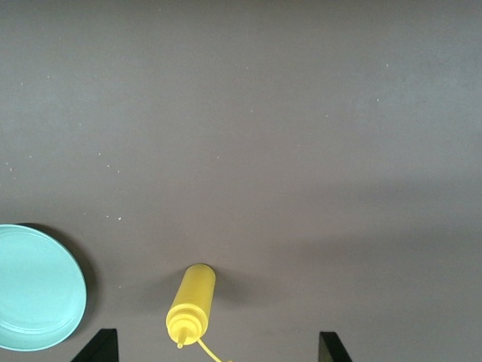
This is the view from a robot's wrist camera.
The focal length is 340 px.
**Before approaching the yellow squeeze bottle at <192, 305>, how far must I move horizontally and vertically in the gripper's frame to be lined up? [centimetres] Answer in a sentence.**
Go 4.6 cm to the left and 6.9 cm down.

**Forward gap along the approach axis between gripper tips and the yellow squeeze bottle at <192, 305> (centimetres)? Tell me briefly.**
Still 21.5 cm.

